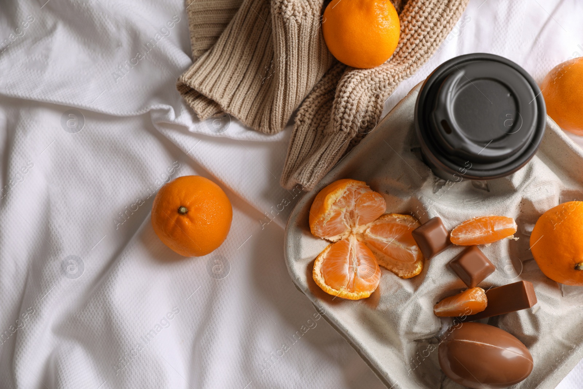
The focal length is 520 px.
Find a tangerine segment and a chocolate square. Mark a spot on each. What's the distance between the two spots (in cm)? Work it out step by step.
Tangerine segment: pixel (344, 209), depth ≈ 40.9 cm
Chocolate square: pixel (472, 266), depth ≈ 39.1 cm
Offset in the image plane ≈ 10.4 cm
Depth offset = 40.9 − 39.1 = 1.8 cm
Distance = √(offset in the image plane² + depth offset²) = √(10.4² + 1.8²) = 10.6 cm
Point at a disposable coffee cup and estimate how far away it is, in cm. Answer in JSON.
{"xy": [478, 118], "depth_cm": 35.1}
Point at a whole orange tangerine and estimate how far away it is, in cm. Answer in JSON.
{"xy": [192, 216], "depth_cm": 41.9}
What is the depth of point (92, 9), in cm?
48.2
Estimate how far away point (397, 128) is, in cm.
40.9
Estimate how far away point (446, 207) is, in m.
0.41
